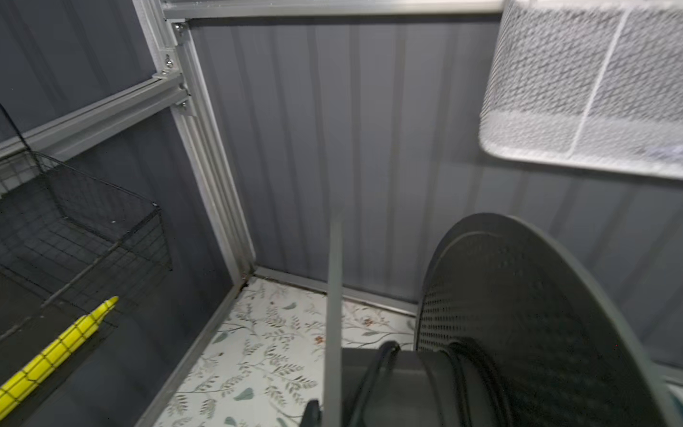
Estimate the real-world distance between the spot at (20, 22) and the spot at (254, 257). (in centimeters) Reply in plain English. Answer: Approximately 49.8 cm.
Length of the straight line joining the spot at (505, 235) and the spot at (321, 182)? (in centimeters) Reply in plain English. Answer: Best guess: 43.6 cm.
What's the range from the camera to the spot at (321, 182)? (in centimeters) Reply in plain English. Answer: It's roughly 54.2 cm from the lens.
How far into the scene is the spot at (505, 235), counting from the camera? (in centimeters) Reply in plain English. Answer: About 12.0 cm from the camera.
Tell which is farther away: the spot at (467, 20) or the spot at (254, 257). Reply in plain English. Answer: That's the spot at (254, 257).
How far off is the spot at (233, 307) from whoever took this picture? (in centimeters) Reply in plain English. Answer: Its depth is about 61.5 cm.
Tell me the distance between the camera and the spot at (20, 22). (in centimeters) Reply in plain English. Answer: That's 31.4 cm.
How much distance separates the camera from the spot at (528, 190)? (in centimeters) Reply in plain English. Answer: 43.7 cm, roughly.
